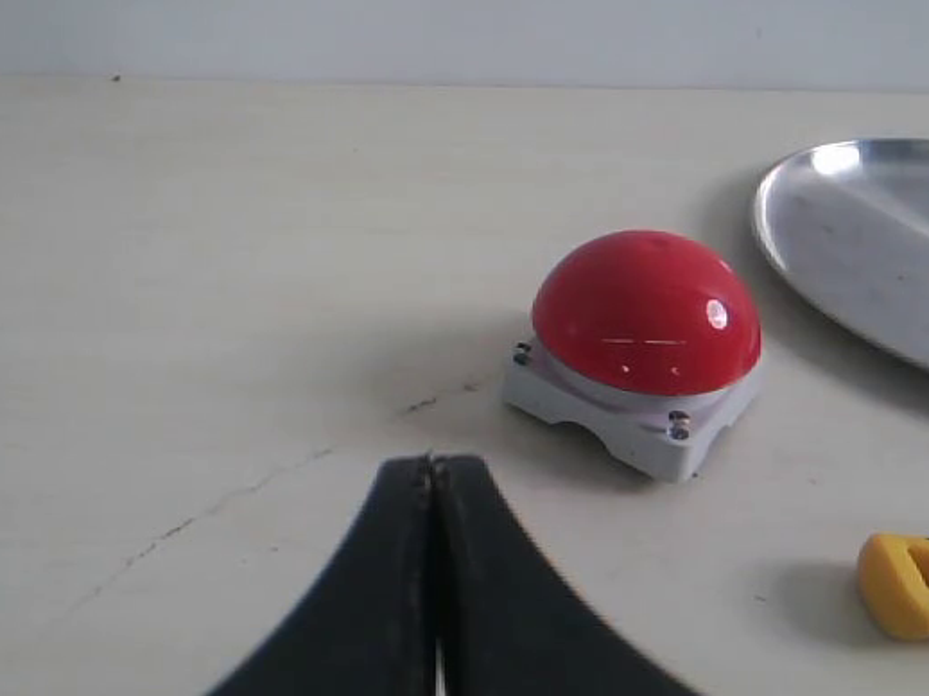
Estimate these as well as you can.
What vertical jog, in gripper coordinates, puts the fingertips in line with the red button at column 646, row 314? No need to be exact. The TCP, moving up or down in the tool frame to center on the red button at column 646, row 314, needs to go 5 centimeters down.
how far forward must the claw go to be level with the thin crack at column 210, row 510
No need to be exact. The thin crack at column 210, row 510: 19 centimeters.
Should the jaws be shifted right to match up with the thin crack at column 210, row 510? No.
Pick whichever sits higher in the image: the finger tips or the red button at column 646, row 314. In the image, the red button at column 646, row 314 appears higher than the finger tips.
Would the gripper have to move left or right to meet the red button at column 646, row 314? I'm going with right.
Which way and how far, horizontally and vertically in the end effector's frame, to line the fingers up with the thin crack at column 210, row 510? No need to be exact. Move the gripper 8 centimeters left and 13 centimeters down.
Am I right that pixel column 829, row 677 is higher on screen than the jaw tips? No.
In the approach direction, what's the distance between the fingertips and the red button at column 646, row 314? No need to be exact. The red button at column 646, row 314: 19 centimeters.
